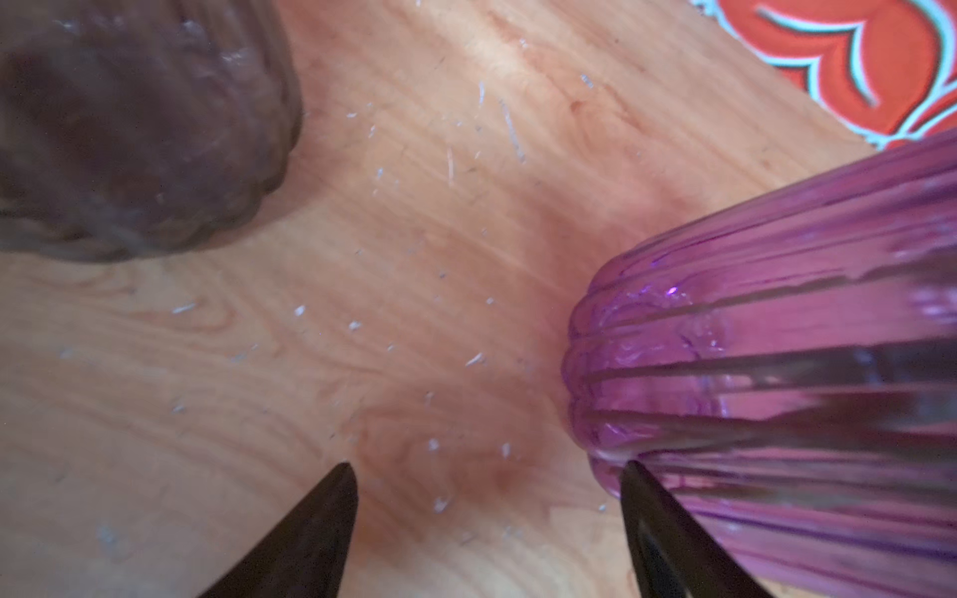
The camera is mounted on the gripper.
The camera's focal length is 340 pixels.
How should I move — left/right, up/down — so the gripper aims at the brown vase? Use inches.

2.9 inches left, 3.5 inches up.

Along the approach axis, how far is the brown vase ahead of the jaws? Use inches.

0.9 inches.

